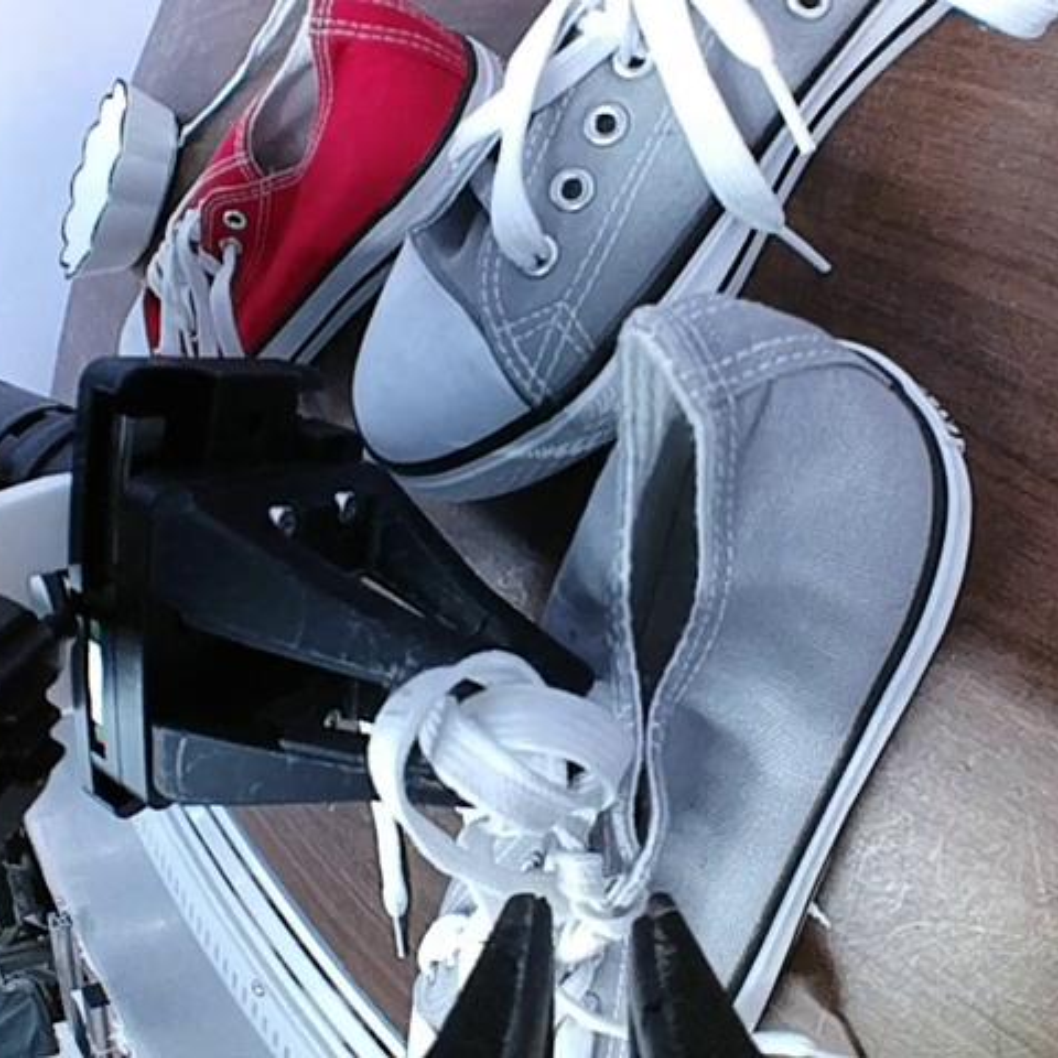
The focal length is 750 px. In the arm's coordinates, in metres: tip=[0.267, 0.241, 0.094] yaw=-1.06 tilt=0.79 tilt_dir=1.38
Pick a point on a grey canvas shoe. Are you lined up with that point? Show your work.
Grey canvas shoe: pixel (754, 594)
Going straight down, the gripper lands at: (749, 825)
Offset right in the picture ≈ 0.005 m
Offset up in the picture ≈ 0.044 m
Picture right, in the arm's axes = (cos(yaw), sin(yaw)) = (cos(-1.06), sin(-1.06)) = (0.489, -0.872)
Picture up, in the arm's axes = (-sin(yaw), cos(yaw)) = (0.872, 0.489)
Move = offset right × picture right + offset up × picture up = 0.005 × (0.489, -0.872) + 0.044 × (0.872, 0.489) = (0.041, 0.017) m
Target = tip + move = (0.267, 0.241) + (0.041, 0.017) = (0.308, 0.258) m
Length of the move = √(0.041² + 0.017²) = 0.044 m
Lined up (within 0.02 m)? 0.044 ≥ 0.02, so no
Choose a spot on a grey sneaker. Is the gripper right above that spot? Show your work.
Grey sneaker: pixel (646, 122)
Going straight down, the gripper lands at: (749, 825)
Offset right in the picture ≈ -0.011 m
Offset up in the picture ≈ 0.139 m
Picture right, in the arm's axes = (cos(yaw), sin(yaw)) = (cos(-1.06), sin(-1.06)) = (0.489, -0.872)
Picture up, in the arm's axes = (-sin(yaw), cos(yaw)) = (0.872, 0.489)
Move = offset right × picture right + offset up × picture up = -0.011 × (0.489, -0.872) + 0.139 × (0.872, 0.489) = (0.116, 0.078) m
Target = tip + move = (0.267, 0.241) + (0.116, 0.078) = (0.383, 0.319) m
Length of the move = √(0.116² + 0.078²) = 0.140 m
Lined up (within 0.02 m)? 0.140 ≥ 0.02, so no
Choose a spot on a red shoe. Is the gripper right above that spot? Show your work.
Red shoe: pixel (333, 166)
Going straight down, the gripper lands at: (749, 825)
Offset right in the picture ≈ -0.123 m
Offset up in the picture ≈ 0.175 m
Picture right, in the arm's axes = (cos(yaw), sin(yaw)) = (cos(-1.06), sin(-1.06)) = (0.489, -0.872)
Picture up, in the arm's axes = (-sin(yaw), cos(yaw)) = (0.872, 0.489)
Move = offset right × picture right + offset up × picture up = -0.123 × (0.489, -0.872) + 0.175 × (0.872, 0.489) = (0.092, 0.193) m
Target = tip + move = (0.267, 0.241) + (0.092, 0.193) = (0.359, 0.434) m
Length of the move = √(0.092² + 0.193²) = 0.214 m
Lined up (within 0.02 m)? 0.214 ≥ 0.02, so no
